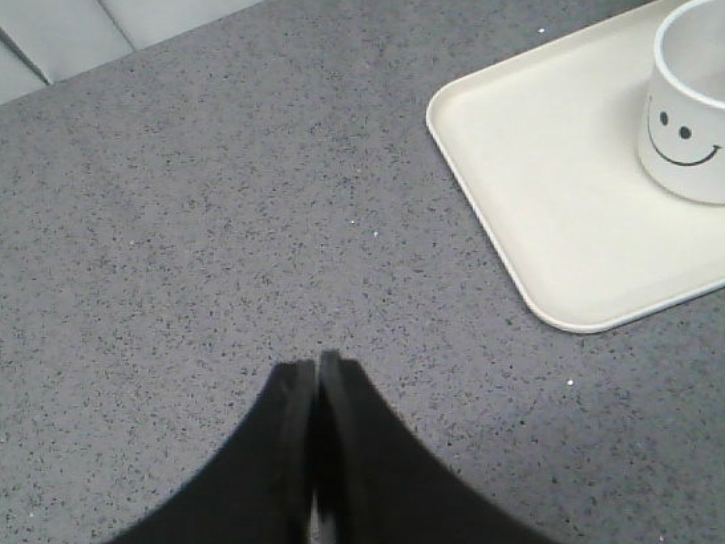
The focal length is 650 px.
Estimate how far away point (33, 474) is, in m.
0.418
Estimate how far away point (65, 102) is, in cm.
61.6
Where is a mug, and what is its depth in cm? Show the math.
Position in the image: (688, 146)
Edges: (688, 1), (688, 198)
Size in pixels = 198 - 1 = 197 px
Physical size ~ 11.2 cm
Distance from the camera = focal length * physical size / size in pixels = 650 * 11.2 / 197 = 37.0 cm
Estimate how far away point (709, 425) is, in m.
0.335
